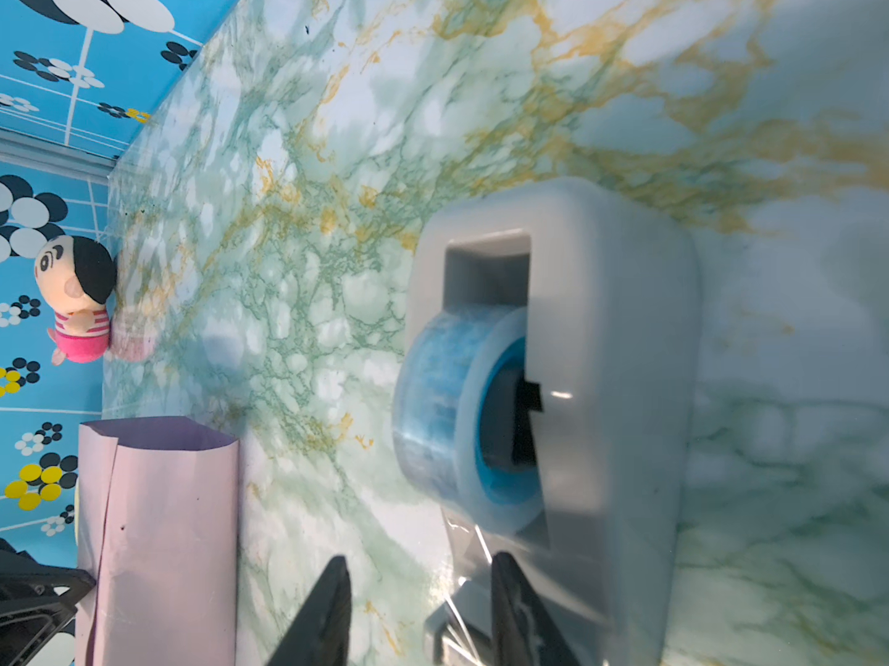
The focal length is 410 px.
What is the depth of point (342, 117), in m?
0.208
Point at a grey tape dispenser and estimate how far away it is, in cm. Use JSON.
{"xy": [619, 366], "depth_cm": 7.7}
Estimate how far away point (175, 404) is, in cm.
39.6
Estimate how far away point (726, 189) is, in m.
0.098
